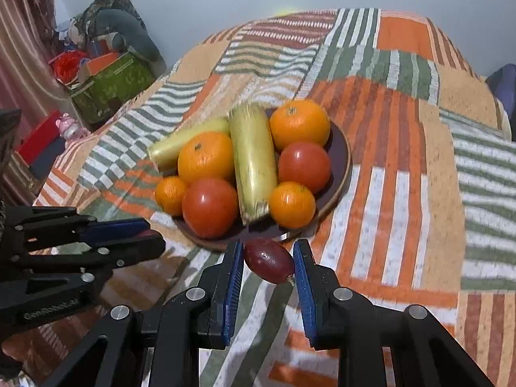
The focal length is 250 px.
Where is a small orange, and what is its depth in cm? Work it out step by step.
Position in the image: (292, 202)
Opposite edges: (292, 182), (292, 229)
Size in the image = 229 - 182 = 47 px
Physical size ≈ 3.4 cm
Depth = focal length × physical size / size in the image = 250 × 3.4 / 47 = 18.1 cm
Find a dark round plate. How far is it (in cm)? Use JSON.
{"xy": [338, 150], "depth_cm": 22.7}
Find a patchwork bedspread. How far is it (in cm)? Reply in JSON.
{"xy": [442, 221], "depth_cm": 15.7}
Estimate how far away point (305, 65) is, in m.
0.379
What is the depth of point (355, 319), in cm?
6.4
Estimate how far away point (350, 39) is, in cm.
41.0
